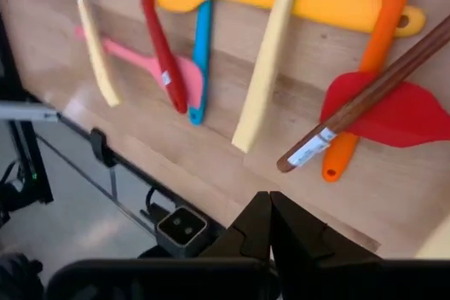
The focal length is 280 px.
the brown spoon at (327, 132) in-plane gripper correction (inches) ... right: 1.7, up: 0.4
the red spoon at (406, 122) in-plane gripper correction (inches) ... right: 3.3, up: 0.7
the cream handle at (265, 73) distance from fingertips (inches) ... 4.2
